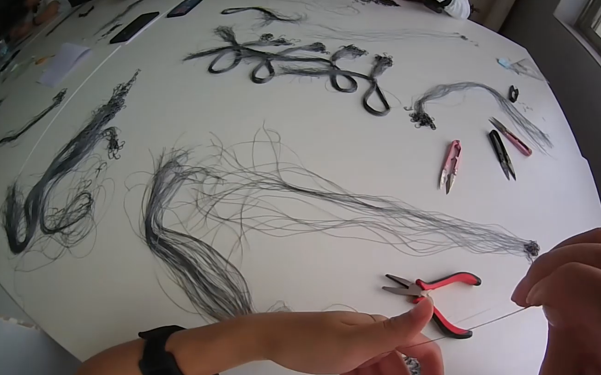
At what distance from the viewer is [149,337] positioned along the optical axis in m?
0.171

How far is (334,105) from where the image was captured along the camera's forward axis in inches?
16.49

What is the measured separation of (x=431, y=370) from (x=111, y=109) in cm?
57.2

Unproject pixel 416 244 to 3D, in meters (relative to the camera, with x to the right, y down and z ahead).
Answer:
(0.136, 0.066, 0.309)

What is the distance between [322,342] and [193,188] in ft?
0.861

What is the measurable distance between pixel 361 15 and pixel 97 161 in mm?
695

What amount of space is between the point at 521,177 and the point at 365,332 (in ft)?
1.372

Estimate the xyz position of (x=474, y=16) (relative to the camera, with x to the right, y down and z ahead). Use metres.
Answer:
(1.015, -1.102, 1.270)

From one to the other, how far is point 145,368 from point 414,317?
0.193 metres

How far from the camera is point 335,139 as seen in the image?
0.379 meters

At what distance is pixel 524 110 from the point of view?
495 mm

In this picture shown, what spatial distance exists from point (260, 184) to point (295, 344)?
228 mm

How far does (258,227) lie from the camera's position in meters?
0.314

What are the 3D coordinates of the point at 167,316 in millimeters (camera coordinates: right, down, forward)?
(-147, 132, 257)

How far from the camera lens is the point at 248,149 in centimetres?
37.2

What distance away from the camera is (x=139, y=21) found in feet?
2.125

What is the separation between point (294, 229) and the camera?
12.34 inches

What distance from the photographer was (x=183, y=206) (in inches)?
12.81

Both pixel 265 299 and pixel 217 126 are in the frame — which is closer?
pixel 265 299
